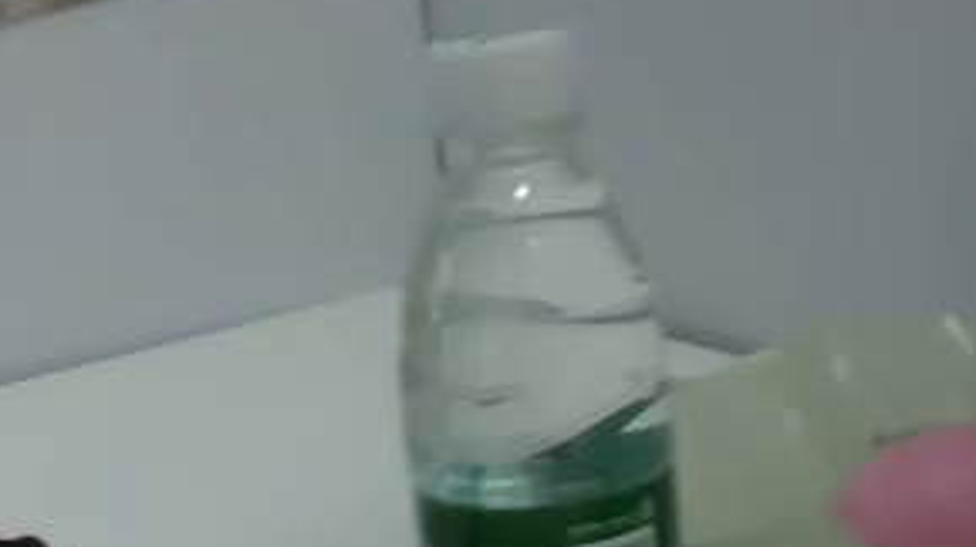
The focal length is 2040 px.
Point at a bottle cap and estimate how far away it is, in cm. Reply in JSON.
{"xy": [494, 79], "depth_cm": 42.3}
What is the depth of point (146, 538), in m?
0.702
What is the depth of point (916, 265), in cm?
71.3
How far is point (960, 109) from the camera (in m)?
0.674
